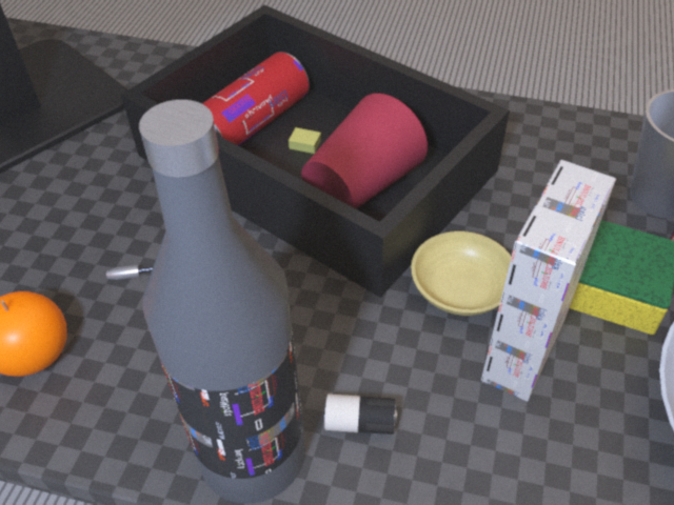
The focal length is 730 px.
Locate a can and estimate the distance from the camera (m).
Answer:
[258,97], 0.729 m

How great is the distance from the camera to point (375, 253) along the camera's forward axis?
0.586m

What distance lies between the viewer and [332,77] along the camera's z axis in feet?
2.551

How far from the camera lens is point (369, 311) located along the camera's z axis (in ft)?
2.014

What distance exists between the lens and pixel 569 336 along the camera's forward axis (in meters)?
0.594

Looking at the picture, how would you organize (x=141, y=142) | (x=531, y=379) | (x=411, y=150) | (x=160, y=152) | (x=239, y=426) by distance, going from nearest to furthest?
(x=160, y=152), (x=239, y=426), (x=531, y=379), (x=411, y=150), (x=141, y=142)

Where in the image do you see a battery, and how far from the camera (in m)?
[360, 413], 0.524 m

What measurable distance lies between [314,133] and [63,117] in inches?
10.33

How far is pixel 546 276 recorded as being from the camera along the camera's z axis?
0.452 metres

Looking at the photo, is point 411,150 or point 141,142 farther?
point 141,142

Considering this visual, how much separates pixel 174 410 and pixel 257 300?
227 mm

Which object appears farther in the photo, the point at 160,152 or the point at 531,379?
the point at 531,379

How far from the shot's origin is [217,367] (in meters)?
0.378

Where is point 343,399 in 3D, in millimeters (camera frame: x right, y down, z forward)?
(5, 106, 531)

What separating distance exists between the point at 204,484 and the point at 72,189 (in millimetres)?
339

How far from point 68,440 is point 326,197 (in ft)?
0.873

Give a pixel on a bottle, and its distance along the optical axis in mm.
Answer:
(220, 318), 361 mm

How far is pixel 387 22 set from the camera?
2161 millimetres

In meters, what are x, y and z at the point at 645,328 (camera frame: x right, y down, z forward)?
(0.251, 0.062, 0.589)

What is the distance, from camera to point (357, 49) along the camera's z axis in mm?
736
